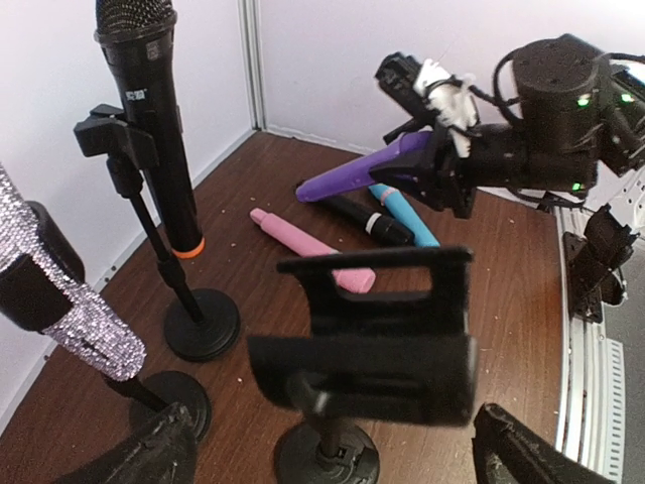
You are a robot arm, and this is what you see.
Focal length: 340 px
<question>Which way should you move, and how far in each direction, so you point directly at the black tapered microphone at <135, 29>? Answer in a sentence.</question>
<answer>The gripper is lined up with the black tapered microphone at <135, 29> once it moves 0.105 m to the left and 0.139 m up.</answer>
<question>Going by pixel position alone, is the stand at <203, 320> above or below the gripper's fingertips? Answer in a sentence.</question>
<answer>In the shot, the stand at <203, 320> is above the gripper's fingertips.</answer>
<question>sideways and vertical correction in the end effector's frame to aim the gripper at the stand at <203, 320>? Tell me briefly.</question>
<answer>Move 0.174 m to the left and 0.168 m down.</answer>
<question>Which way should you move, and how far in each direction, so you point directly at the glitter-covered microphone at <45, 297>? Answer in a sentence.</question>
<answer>The gripper is lined up with the glitter-covered microphone at <45, 297> once it moves 0.125 m to the left and 0.023 m up.</answer>
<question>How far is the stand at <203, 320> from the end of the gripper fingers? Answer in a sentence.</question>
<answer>The separation between the fingertips and the stand at <203, 320> measures 0.372 m.</answer>
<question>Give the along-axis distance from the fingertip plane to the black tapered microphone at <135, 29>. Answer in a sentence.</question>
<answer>Projected onto the approach axis, the distance from the fingertips to the black tapered microphone at <135, 29> comes to 0.103 m.</answer>
